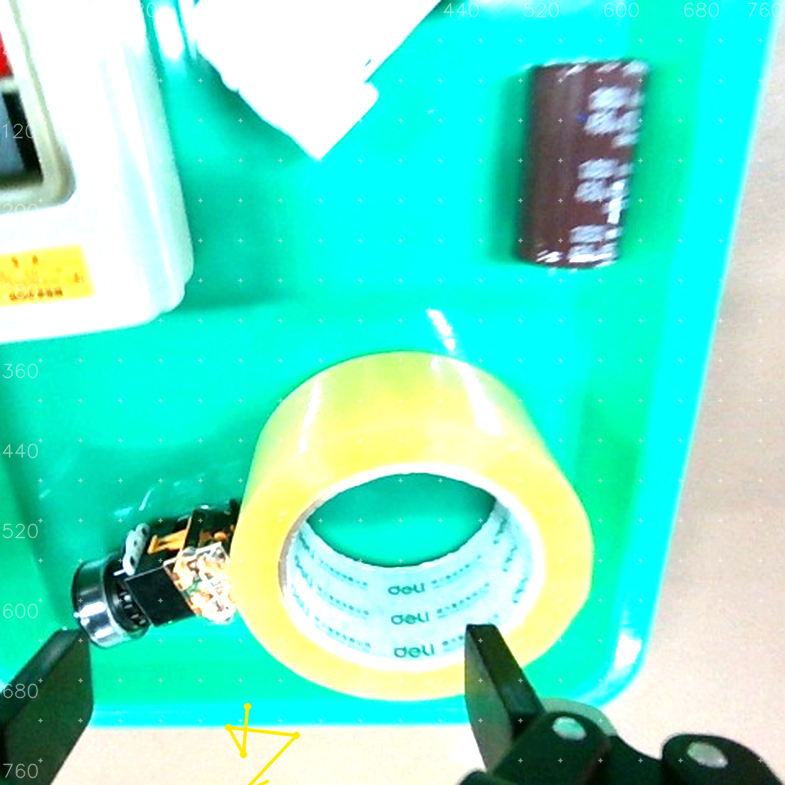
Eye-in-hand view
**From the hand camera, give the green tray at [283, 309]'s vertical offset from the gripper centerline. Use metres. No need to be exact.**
Move 0.09 m up.

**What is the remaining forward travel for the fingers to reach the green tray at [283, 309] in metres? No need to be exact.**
I'd say 0.05 m.

